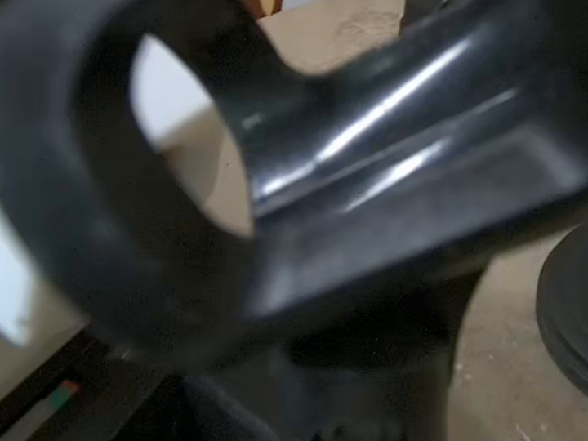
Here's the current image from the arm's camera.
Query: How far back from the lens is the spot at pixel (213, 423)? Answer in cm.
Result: The depth is 13.2 centimetres.
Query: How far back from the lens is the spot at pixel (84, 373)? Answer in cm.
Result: The depth is 13.0 centimetres.
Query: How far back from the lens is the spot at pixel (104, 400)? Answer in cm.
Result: The depth is 12.5 centimetres.
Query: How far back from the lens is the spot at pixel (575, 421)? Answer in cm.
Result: The depth is 21.5 centimetres.
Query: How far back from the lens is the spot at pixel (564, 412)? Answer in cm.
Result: The depth is 21.9 centimetres.
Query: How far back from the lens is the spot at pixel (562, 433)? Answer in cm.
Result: The depth is 21.4 centimetres.
